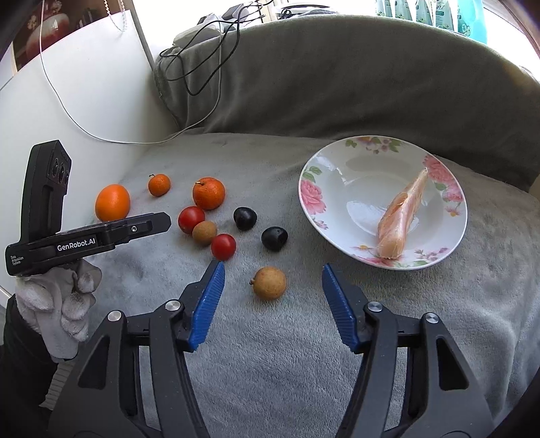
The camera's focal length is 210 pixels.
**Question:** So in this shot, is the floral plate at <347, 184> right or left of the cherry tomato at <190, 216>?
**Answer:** right

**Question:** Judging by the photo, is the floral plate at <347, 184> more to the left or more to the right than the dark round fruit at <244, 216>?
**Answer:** right

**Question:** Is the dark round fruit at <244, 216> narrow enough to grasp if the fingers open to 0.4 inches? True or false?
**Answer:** false

